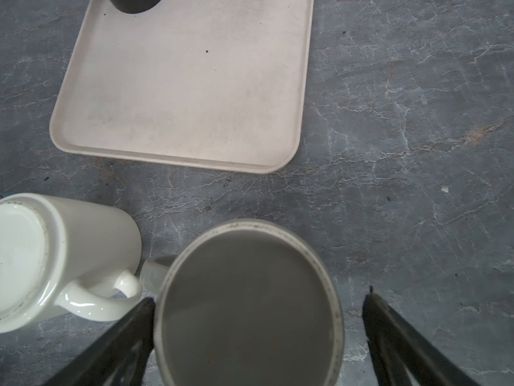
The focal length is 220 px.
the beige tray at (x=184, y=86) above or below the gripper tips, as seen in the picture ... above
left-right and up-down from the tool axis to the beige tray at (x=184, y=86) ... left 8.0 centimeters, up 7.1 centimeters
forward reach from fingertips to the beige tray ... 19.9 centimeters
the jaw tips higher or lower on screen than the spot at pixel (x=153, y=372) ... higher
